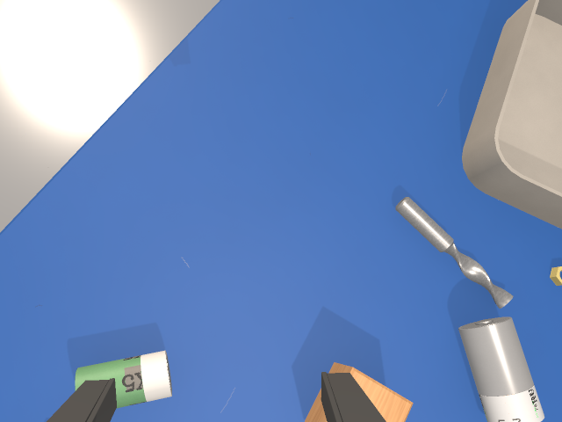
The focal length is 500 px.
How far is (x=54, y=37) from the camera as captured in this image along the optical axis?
1094 millimetres

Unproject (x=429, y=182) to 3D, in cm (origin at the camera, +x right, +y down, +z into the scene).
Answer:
(10.6, -2.0, 36.0)

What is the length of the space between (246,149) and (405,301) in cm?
14.8

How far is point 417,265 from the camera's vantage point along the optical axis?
0.344m

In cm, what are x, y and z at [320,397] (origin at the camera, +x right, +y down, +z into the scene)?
(2.4, 11.4, 30.5)

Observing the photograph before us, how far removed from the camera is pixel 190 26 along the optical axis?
116.1cm

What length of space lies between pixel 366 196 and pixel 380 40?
12.4 cm

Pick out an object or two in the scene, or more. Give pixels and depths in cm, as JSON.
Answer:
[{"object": "battery", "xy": [133, 377], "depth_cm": 27.1}, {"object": "cube", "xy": [374, 390], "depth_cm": 28.0}]

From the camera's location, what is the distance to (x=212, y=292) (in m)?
0.315

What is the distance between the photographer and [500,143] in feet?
1.228

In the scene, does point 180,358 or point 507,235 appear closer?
point 180,358

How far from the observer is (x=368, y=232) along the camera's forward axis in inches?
13.51

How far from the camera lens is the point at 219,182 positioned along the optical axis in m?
0.332

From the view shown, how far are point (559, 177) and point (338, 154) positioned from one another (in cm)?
16.9

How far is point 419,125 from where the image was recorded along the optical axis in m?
0.369

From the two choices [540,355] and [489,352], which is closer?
[489,352]

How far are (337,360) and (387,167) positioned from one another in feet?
0.450
